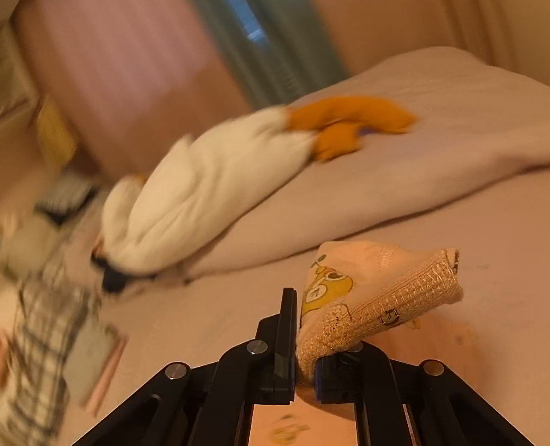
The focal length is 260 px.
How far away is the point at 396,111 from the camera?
0.549 meters

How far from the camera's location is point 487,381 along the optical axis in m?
0.173

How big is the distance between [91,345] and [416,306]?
2.499 feet

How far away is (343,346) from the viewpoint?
7.3 centimetres

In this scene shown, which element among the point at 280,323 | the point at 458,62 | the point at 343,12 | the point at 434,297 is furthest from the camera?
the point at 343,12

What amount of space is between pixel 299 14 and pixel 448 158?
95.3cm

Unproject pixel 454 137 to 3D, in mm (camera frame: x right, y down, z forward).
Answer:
(330, -165, 393)

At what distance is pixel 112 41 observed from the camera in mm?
761

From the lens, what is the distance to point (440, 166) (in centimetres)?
38.2

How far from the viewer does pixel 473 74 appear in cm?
57.1

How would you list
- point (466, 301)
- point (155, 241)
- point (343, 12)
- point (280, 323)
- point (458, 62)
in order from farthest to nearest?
point (343, 12)
point (458, 62)
point (155, 241)
point (466, 301)
point (280, 323)

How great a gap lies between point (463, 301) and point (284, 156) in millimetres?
453

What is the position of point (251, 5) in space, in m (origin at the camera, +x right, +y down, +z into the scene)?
(-0.125, -0.914, 0.834)

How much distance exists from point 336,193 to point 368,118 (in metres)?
0.242

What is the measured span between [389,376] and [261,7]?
4.093 feet

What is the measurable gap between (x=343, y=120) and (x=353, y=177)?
200 millimetres

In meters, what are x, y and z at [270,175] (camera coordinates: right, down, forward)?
(-0.010, -0.103, 0.570)

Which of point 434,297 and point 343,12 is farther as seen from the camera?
point 343,12

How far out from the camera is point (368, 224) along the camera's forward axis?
44.8 cm

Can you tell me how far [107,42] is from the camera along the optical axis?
2.494 feet

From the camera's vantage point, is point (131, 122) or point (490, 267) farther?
point (131, 122)

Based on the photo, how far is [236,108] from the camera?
0.992 m

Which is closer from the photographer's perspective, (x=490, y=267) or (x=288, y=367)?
(x=288, y=367)
